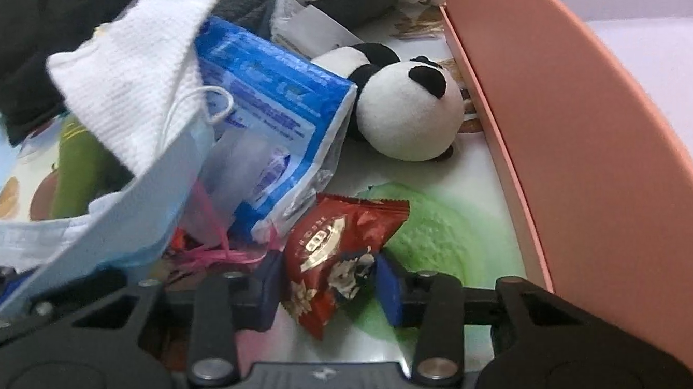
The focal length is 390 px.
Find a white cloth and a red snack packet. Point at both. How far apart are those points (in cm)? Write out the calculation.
White cloth: at (131, 83), depth: about 19.3 cm
Red snack packet: at (330, 249), depth: about 13.3 cm
Gap across the image: about 13.4 cm
Depth gap = 19.3 - 13.3 = 6.0 cm
Straight-line distance = sqrt(gap across the image^2 + depth gap^2) = sqrt(13.4^2 + 6.0^2) = 14.7 cm
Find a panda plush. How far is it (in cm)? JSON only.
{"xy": [407, 113], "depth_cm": 18.2}
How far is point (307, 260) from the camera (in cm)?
13.3
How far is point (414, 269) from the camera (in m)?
0.18
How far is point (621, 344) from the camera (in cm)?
5.2
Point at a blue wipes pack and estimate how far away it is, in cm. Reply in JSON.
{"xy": [295, 104], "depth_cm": 19.5}
